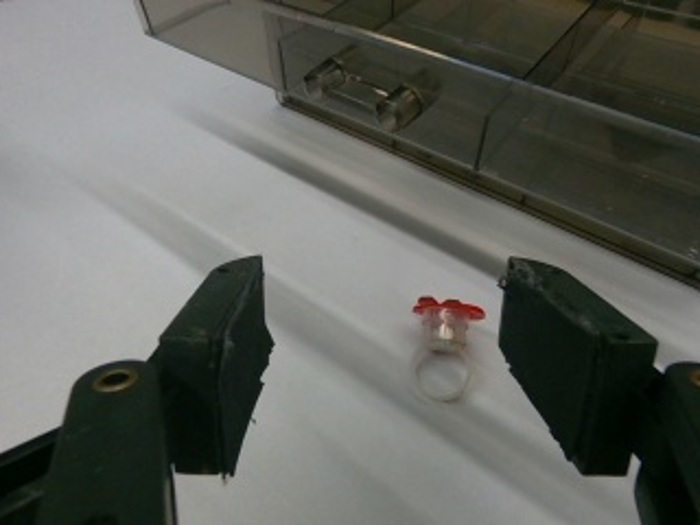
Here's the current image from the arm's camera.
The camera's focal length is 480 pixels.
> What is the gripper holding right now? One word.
Nothing
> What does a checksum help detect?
Data corruption or errors
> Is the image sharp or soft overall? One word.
Soft
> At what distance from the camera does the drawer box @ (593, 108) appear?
10.1 centimeters
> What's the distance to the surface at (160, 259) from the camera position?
20.3 centimeters
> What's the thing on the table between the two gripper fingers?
It's a small clear ring with a red flower-shaped top.
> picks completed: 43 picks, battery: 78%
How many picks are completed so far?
43 picks have been completed.
